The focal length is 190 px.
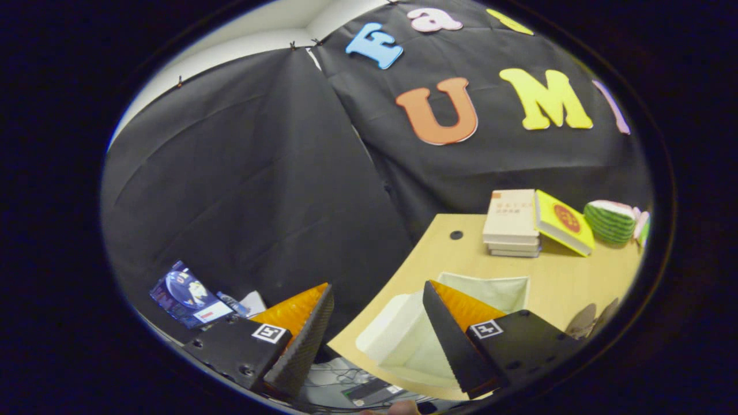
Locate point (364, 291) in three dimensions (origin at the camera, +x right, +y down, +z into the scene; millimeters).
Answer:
(-68, 531, 1062)

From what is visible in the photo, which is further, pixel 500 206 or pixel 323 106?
pixel 323 106

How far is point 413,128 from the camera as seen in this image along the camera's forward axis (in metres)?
0.76

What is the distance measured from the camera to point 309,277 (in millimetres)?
881

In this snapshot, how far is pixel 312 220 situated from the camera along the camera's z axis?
0.87 m

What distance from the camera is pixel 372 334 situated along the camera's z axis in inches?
17.42

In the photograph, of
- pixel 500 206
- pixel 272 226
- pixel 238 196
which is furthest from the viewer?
pixel 272 226

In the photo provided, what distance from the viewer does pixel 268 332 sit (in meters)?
0.06

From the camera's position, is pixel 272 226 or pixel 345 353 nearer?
pixel 345 353

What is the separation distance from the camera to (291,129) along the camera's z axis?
2.413 feet

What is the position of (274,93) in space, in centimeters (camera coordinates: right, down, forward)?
(-50.0, -68.8, 64.1)

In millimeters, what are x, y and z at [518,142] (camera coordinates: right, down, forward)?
(542, -315, 513)

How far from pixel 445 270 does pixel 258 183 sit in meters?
0.85

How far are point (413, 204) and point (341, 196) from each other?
1.331 feet

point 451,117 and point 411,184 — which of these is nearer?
point 451,117

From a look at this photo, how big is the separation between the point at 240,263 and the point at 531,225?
114.5 cm

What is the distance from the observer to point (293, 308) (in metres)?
0.10

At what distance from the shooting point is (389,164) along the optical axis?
1001mm

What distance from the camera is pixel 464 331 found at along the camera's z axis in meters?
0.07

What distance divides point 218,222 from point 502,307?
1.06m

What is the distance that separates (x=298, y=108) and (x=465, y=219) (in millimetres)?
1000

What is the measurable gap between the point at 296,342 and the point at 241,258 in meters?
0.89

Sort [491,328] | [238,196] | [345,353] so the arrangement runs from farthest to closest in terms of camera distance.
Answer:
[238,196] > [345,353] > [491,328]
